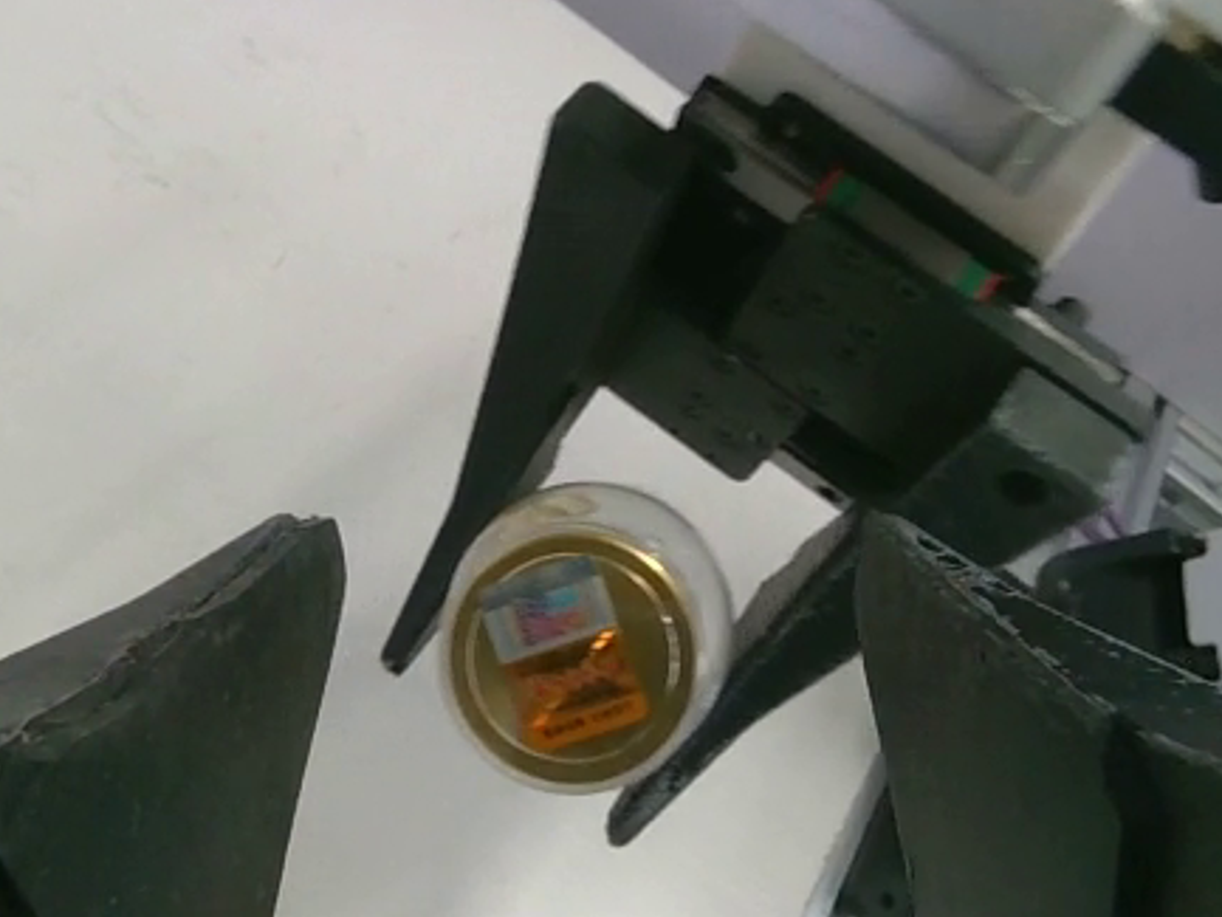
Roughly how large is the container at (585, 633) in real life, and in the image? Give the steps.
Real size ≈ 4.2 cm
Edges: (483, 536), (682, 736)
Size in the image = √((682 − 483)² + (736 − 536)²) = 282 px
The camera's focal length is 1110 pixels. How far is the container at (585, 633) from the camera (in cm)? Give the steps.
Depth = focal length × real size / size in the image = 1110 × 4.2 / 282 = 16.5 cm
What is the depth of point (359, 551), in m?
0.445
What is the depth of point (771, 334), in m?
0.194
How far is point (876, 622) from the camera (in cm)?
13.3
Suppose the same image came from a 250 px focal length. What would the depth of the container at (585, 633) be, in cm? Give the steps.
Depth = focal length × real size / size in the image = 250 × 4.2 / 282 = 3.7 cm
